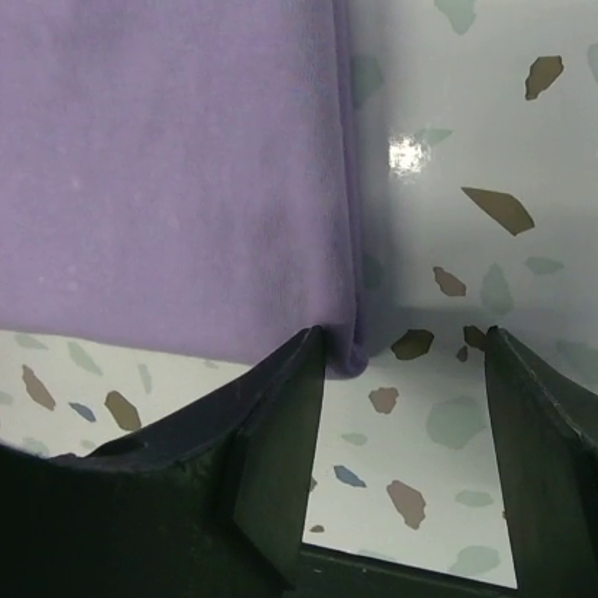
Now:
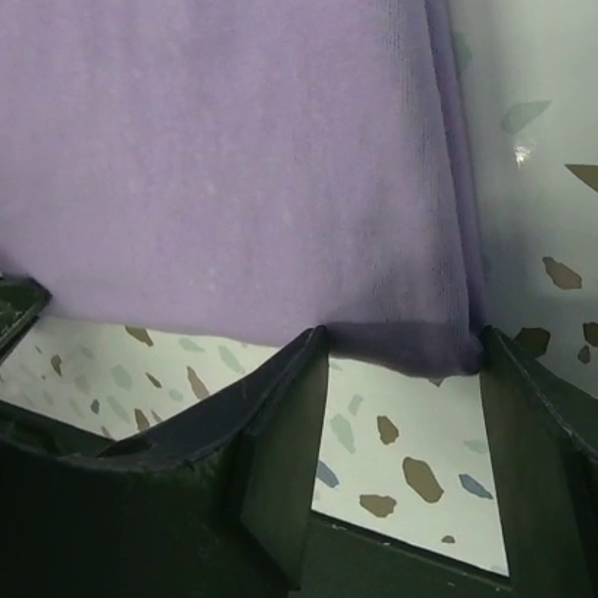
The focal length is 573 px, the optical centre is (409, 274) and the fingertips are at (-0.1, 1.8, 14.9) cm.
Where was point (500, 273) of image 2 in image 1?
[391, 280]
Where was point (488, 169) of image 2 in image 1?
[390, 186]
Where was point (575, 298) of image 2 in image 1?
[459, 304]
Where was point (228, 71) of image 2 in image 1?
[110, 68]
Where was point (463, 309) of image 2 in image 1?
[352, 313]
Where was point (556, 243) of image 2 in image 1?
[447, 255]
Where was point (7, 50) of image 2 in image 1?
out of view
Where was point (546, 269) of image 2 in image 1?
[435, 277]
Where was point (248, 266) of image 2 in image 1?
[122, 266]
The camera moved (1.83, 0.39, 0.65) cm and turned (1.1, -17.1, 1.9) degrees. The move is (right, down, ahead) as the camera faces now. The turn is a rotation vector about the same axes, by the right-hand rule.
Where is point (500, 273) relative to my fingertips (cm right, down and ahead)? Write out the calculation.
Same point in image 1: (391, 280)
Lens distortion: small
Corrected for the turn = (391, 280) rotated by (-1.1, 17.1, -1.9) degrees = (566, 289)
Parallax in x = 566 − 500 = 66 px
Pixels from centre = 566 − 409 = 157 px
Depth = (focal length × move right − pixels from centre × move ahead) / parallax = (573 × 1.83 − 157 × 0.65) / 66 = (1048.59 − 102.05) / 66 = 946.54 / 66 = 14.3 cm
Right of the camera = (x − centre x) × depth / focal length = (500 − 409) × 14.3 / 573 = 2.3 cm
Down from the camera = (y − centre y) × depth / focal length = (273 − 274) × 14.3 / 573 = 0.0 cm
From the fingertips = (right, down, depth) − fingertips = (2.3, 0.0, 14.3) − (-0.1, 1.8, 14.9) = (2.4, -1.8, -0.6) cm
Between the fingers? maybe
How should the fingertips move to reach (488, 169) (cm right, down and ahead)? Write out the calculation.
Same point in image 1: (390, 186)
Lens distortion: small
Corrected for the turn = (390, 186) rotated by (-1.1, 17.1, -1.9) degrees = (562, 192)
Parallax in x = 562 − 488 = 74 px
Pixels from centre = 562 − 409 = 153 px
Depth = (focal length × move right − pixels from centre × move ahead) / parallax = (573 × 1.83 − 153 × 0.65) / 74 = (1048.59 − 99.45) / 74 = 949.14 / 74 = 12.8 cm
Right of the camera = (x − centre x) × depth / focal length = (488 − 409) × 12.8 / 573 = 1.8 cm
Down from the camera = (y − centre y) × depth / focal length = (169 − 274) × 12.8 / 573 = -2.3 cm
From the fingertips = (right, down, depth) − fingertips = (1.8, -2.3, 12.8) − (-0.1, 1.8, 14.9) = (1.9, -4.1, -2.1) cm
Between the fingers? no
